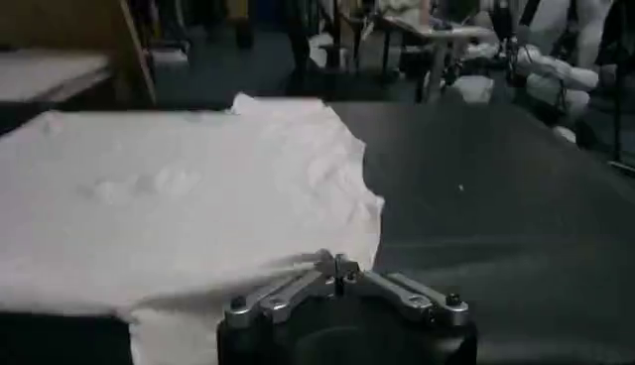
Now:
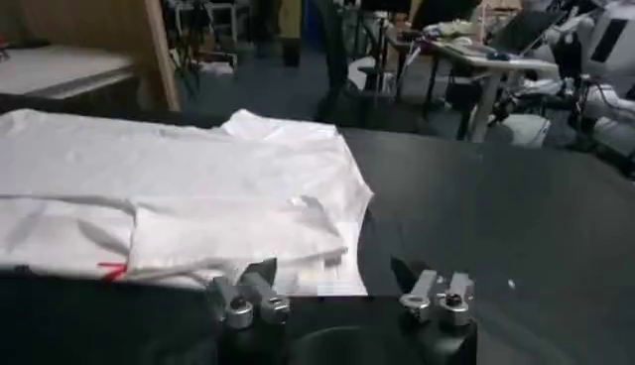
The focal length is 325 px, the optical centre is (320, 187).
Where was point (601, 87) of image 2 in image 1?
[527, 48]
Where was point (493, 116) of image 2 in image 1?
[444, 80]
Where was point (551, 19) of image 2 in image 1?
out of view
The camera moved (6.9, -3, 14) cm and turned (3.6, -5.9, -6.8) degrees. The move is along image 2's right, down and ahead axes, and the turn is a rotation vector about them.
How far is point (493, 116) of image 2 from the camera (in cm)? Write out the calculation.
Same point in image 1: (444, 80)
Lens distortion: small
Corrected for the turn = (444, 80) rotated by (-3.6, 5.9, 6.8) degrees = (493, 115)
Disparity in y = 115 − 116 = -1 px, too small to triangulate
Estimated depth ≈ 180.2 cm
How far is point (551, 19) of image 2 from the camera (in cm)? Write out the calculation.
Same point in image 1: out of view, so can't triangulate
Estimated depth ≈ 144.0 cm
